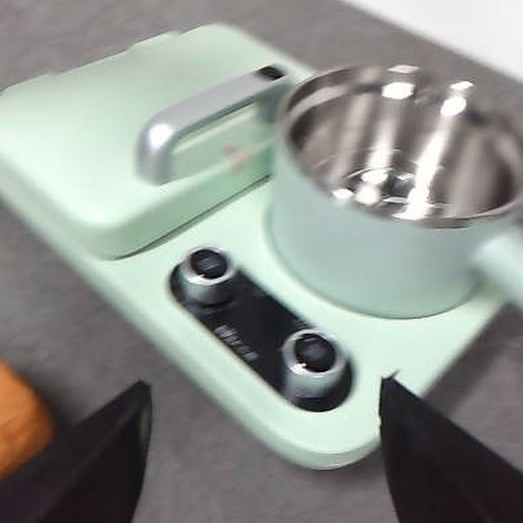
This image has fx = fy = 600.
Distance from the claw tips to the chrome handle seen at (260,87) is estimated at 0.322 m.
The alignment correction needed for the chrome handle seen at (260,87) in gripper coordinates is 0.002 m to the left and 0.031 m up.
